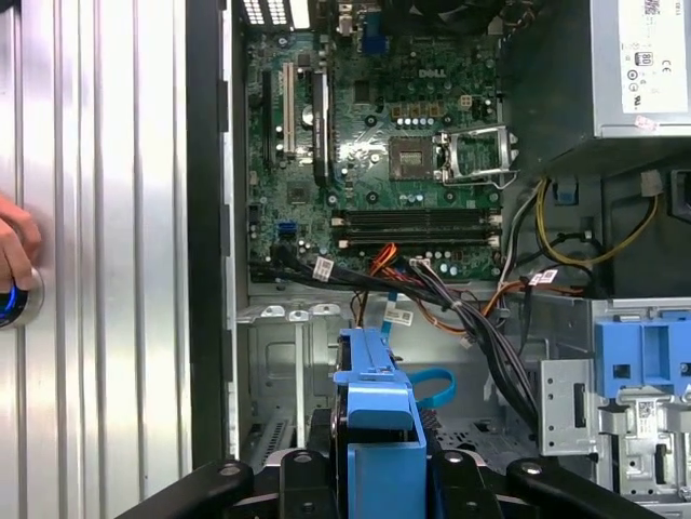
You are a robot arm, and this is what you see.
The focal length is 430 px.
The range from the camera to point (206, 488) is 98mm.
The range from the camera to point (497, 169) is 395mm.
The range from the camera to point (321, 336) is 426mm.
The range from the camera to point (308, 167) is 416mm.
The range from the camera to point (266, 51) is 417mm.
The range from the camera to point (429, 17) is 352mm.
